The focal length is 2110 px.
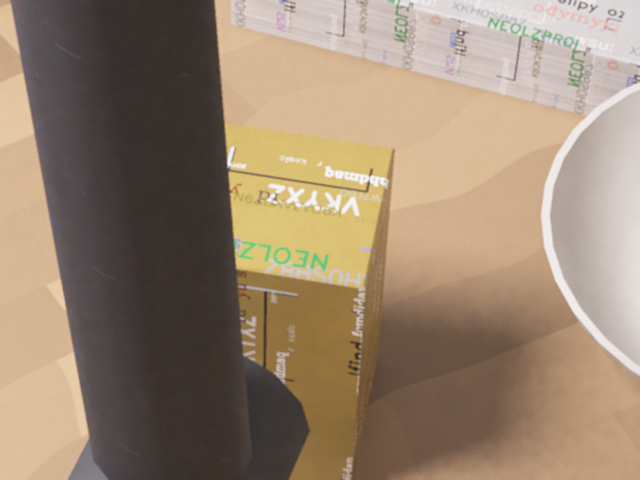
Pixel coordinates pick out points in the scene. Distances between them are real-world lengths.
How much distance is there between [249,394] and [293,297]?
57 mm

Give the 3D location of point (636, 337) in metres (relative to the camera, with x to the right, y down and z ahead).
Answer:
(0.120, 0.037, 0.804)

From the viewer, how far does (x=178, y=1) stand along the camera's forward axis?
0.471 meters

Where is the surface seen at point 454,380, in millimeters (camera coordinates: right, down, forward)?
(51, 53, 799)

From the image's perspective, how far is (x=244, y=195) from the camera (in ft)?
2.284

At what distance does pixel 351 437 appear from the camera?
73.8cm

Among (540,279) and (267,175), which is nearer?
(267,175)

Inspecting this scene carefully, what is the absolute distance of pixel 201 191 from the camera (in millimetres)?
520

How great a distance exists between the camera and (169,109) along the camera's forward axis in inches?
19.34

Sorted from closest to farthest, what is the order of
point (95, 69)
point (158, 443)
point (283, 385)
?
point (95, 69) < point (158, 443) < point (283, 385)

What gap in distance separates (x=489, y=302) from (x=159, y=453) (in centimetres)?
25.9

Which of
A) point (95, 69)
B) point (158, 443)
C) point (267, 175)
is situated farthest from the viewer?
point (267, 175)

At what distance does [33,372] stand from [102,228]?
0.938 ft

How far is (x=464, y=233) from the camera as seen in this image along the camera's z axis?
84.5 centimetres

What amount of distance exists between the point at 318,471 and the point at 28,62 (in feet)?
0.991

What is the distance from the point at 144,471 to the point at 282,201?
5.09 inches

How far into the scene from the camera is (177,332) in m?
0.552

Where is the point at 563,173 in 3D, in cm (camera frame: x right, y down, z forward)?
(9.3, -2.5, 80.4)

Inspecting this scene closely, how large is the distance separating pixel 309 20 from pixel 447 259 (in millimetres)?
131

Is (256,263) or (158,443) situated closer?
(158,443)

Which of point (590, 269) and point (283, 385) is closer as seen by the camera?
point (283, 385)

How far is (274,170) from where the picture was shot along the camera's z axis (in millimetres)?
704

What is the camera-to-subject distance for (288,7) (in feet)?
2.941
